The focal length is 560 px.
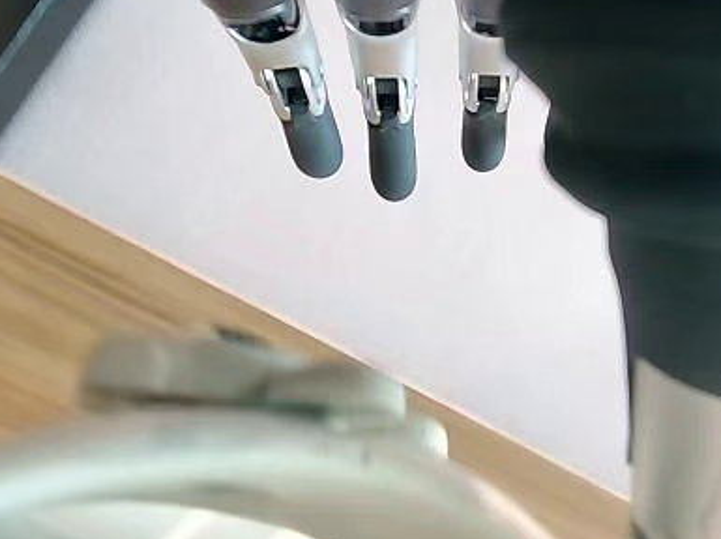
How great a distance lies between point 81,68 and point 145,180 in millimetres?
35

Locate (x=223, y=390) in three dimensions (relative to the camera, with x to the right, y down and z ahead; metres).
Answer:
(-0.022, 0.019, 0.096)

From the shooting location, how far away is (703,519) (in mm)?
64

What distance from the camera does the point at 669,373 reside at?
5.9 cm

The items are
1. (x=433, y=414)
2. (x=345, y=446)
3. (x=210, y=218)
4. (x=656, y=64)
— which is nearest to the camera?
(x=656, y=64)

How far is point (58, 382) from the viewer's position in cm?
12.8

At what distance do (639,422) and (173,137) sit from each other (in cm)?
15.0

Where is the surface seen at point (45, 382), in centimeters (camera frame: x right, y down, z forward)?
(-6.4, 2.3, 12.7)

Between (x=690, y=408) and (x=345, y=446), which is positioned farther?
(x=345, y=446)

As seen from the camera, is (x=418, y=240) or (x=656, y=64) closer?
(x=656, y=64)

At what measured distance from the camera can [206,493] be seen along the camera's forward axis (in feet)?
0.337

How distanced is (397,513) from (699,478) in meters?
0.064

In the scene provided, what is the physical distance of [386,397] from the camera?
4.32 inches

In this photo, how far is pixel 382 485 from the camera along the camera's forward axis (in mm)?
105

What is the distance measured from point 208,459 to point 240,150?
0.108m

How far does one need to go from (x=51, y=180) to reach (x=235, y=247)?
0.050 metres

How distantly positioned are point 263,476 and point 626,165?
0.238 feet

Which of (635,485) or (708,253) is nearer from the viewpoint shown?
(708,253)

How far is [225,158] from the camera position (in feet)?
0.581

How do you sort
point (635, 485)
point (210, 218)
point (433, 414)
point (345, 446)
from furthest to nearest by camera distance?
point (210, 218) → point (433, 414) → point (345, 446) → point (635, 485)

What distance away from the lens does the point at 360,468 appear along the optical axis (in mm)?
100

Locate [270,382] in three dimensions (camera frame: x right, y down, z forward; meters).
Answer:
(-0.015, 0.020, 0.102)

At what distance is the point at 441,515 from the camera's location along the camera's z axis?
0.113 meters
